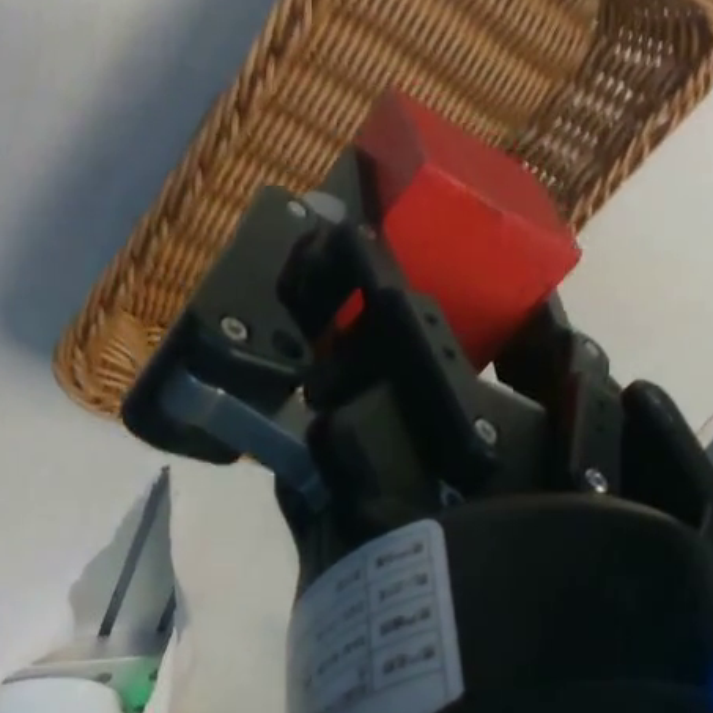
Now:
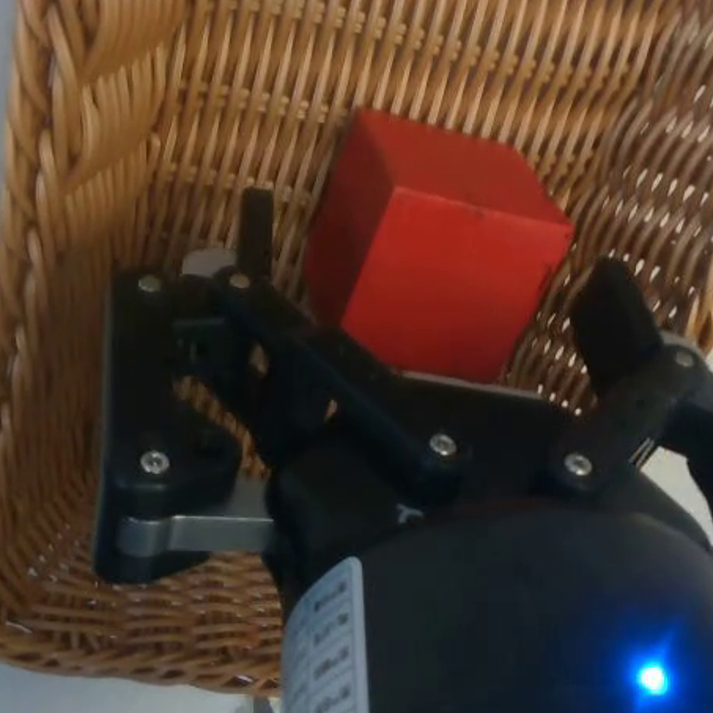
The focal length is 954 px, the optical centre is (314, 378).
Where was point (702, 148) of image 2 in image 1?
[564, 159]
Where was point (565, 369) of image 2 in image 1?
hidden
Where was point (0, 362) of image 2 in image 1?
[179, 187]
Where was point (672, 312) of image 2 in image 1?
hidden
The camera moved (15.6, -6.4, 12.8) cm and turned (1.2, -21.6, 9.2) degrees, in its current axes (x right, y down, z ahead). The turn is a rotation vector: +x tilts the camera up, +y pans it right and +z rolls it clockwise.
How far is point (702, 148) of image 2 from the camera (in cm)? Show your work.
In image 1: (564, 159)
Lens distortion: small
Corrected for the turn = (564, 159) rotated by (-1.2, 21.6, -9.2) degrees = (961, 64)
Disparity in x = 961 - 702 = 259 px
Pixels from centre = 961 - 314 = 647 px
Depth = (focal length * move right - pixels from centre * move ahead) / disparity = (954 * 15.6 - 647 * 12.8) / 259 = (14882.4 - 8281.6) / 259 = 6600.8 / 259 = 25.5 cm
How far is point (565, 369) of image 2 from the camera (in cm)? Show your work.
In image 1: hidden, so can't triangulate
Estimated depth ≈ 29.7 cm
